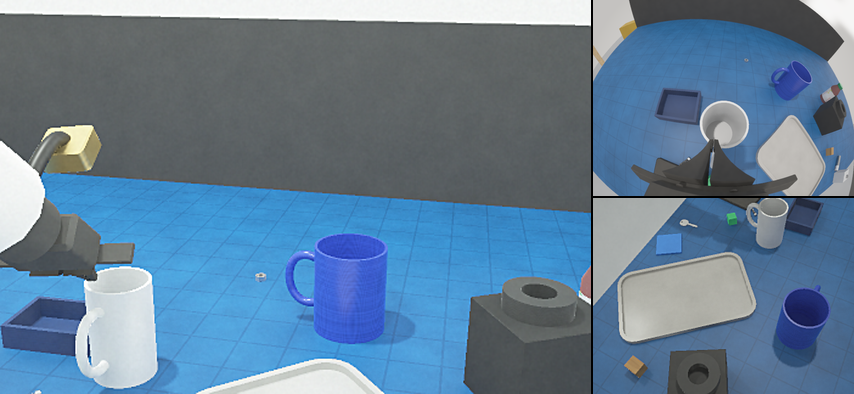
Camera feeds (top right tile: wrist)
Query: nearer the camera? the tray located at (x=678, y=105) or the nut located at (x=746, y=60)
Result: The tray
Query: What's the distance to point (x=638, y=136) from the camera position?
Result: 18.2 cm
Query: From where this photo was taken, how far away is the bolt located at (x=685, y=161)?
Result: 17.5 cm
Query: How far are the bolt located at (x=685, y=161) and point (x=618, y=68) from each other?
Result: 48.1 cm
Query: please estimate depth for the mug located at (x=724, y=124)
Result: 22.6 cm
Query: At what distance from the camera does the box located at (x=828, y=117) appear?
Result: 20.5 cm
